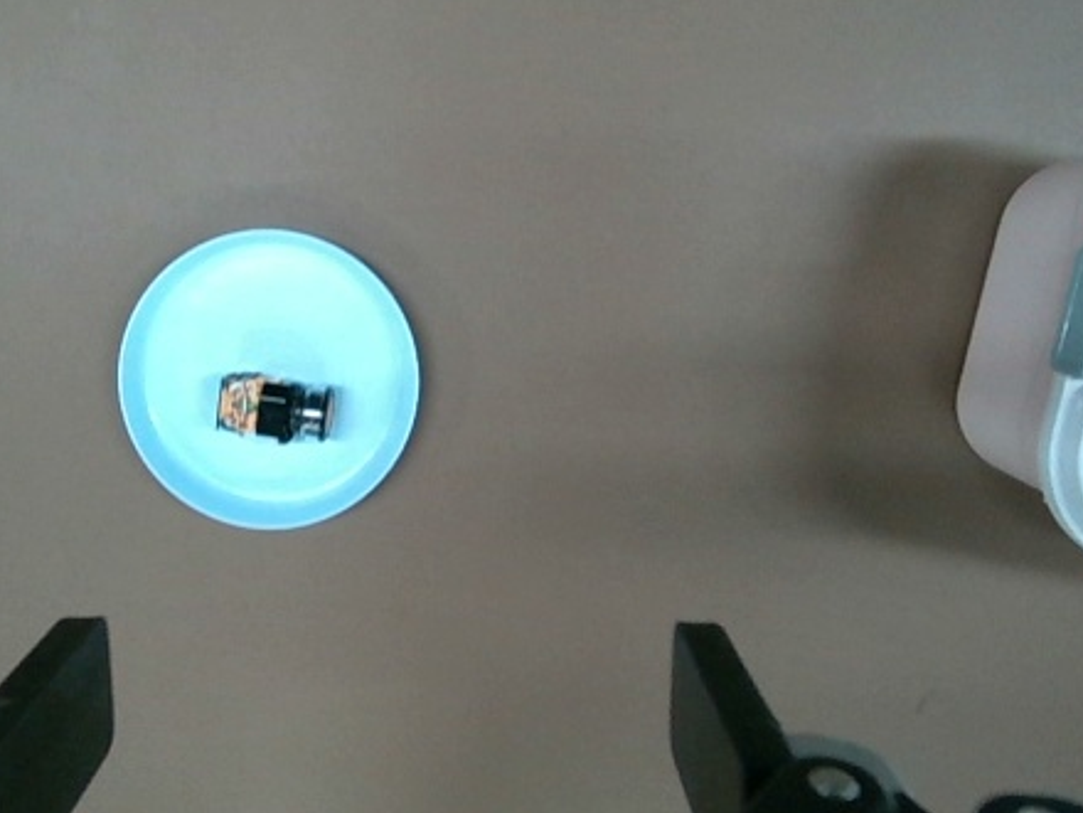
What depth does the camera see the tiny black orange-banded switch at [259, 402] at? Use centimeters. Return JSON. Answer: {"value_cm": 57.5}
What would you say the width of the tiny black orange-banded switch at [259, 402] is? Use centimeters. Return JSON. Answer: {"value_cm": 3.6}
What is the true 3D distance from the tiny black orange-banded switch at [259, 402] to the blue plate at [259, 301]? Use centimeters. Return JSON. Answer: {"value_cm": 6.5}
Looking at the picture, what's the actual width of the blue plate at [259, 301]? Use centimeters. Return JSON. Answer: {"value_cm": 18.7}
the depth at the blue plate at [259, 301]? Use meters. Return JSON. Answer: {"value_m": 0.598}
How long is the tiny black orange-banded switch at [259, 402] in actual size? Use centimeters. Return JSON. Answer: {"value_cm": 6.9}
